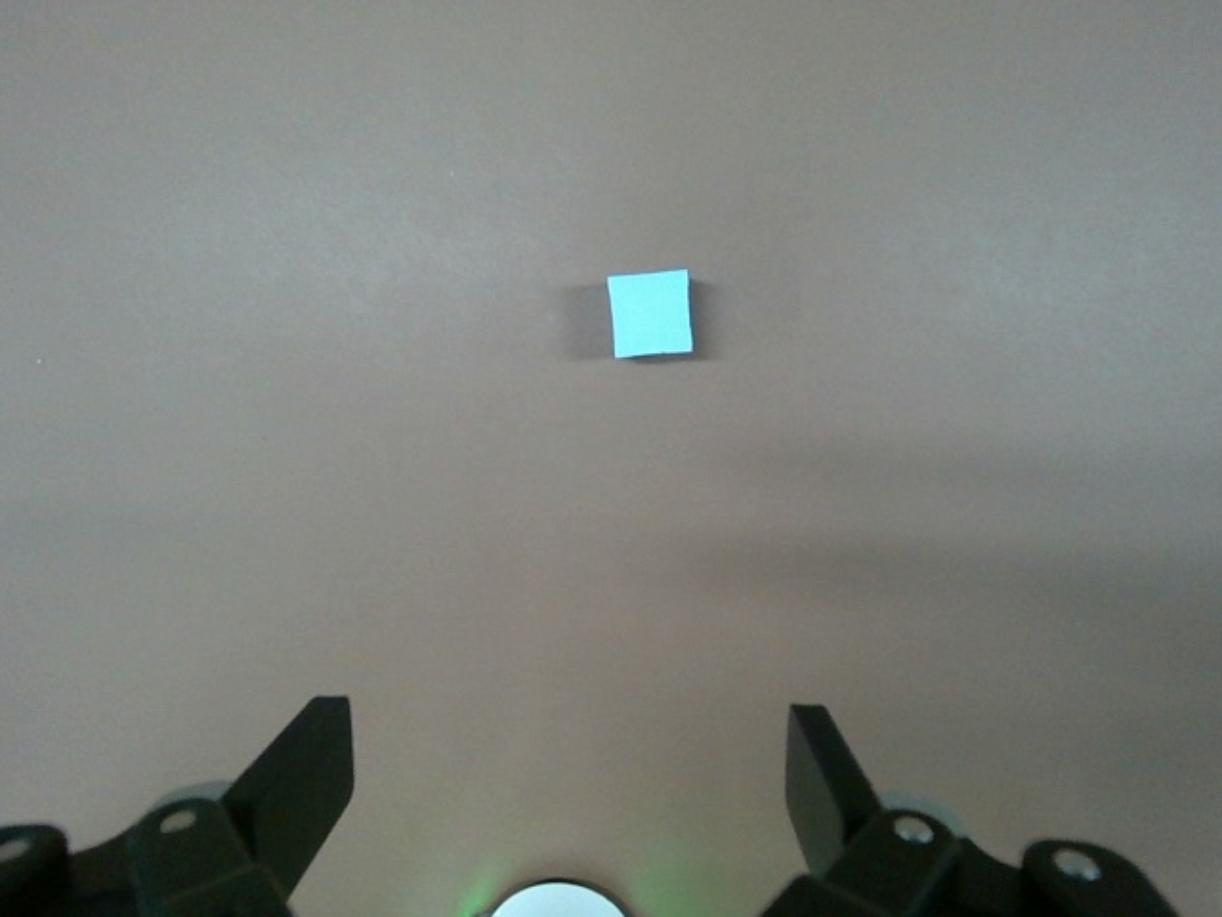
[INFO] the light blue block near 652,306 grip opening: 5.7 centimetres.
